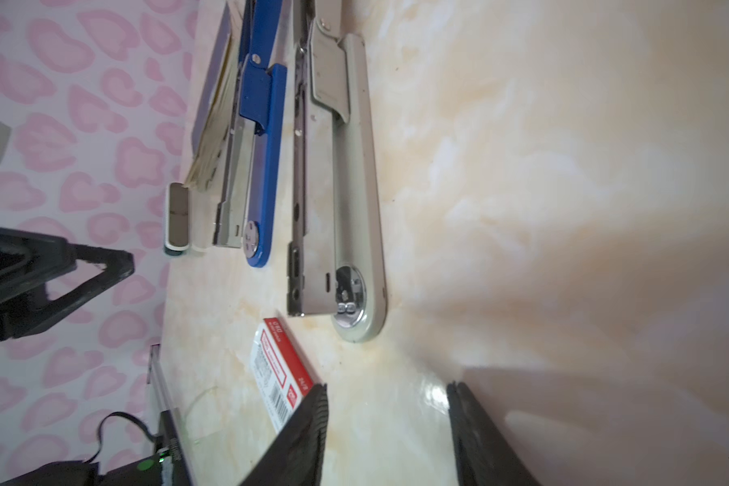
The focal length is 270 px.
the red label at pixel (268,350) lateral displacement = 0.08m left
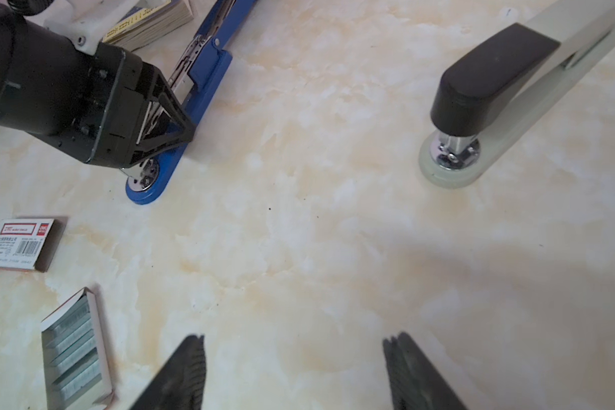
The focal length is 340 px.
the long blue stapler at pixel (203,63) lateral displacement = 0.08m left
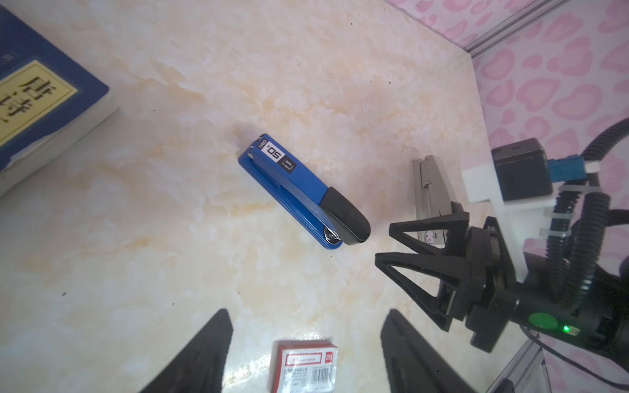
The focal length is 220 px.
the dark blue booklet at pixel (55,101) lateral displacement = 0.17m left
